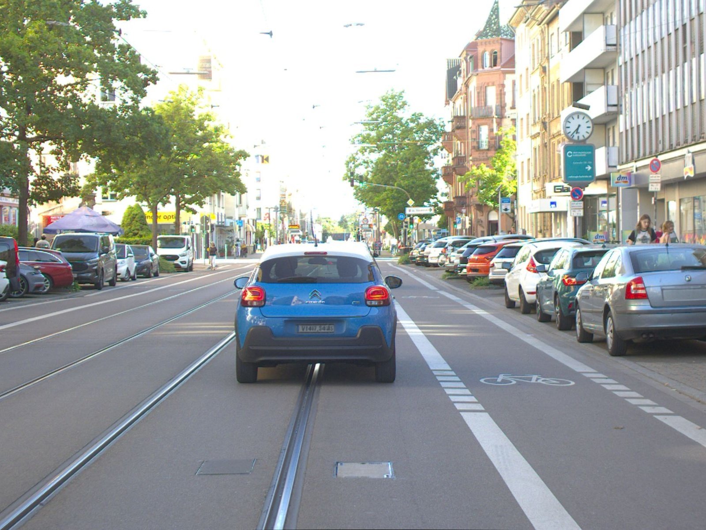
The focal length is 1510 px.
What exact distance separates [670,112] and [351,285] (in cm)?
4707

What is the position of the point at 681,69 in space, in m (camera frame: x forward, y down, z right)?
(57.47, -7.42, 12.55)

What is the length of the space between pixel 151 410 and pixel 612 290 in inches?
345

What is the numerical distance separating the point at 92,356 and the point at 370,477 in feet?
36.0

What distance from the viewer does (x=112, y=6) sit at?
165ft

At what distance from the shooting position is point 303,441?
11.7m

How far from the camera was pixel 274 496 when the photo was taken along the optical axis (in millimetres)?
9171

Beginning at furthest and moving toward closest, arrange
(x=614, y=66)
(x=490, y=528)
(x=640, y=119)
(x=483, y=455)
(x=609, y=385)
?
(x=614, y=66) > (x=640, y=119) > (x=609, y=385) > (x=483, y=455) > (x=490, y=528)

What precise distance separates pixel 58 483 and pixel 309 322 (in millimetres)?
5650

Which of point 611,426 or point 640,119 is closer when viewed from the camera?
point 611,426

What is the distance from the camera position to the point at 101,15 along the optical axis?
165ft

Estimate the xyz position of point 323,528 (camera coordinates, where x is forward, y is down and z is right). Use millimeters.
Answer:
(8117, 1405, -157)

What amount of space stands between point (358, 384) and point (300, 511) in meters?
7.53

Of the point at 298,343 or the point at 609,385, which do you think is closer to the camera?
the point at 298,343

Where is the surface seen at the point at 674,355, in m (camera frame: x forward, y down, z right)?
(19.86, 1.19, 4.24)

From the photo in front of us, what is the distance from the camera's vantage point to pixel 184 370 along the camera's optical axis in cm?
1795

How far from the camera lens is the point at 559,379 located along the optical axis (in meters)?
16.9

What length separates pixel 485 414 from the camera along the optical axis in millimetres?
13543

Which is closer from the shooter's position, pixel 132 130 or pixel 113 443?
pixel 113 443

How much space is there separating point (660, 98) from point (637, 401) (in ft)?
158

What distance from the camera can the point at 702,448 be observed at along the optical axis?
1155 centimetres

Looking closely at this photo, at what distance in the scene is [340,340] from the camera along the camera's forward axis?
49.5ft

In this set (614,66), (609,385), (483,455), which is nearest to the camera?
(483,455)
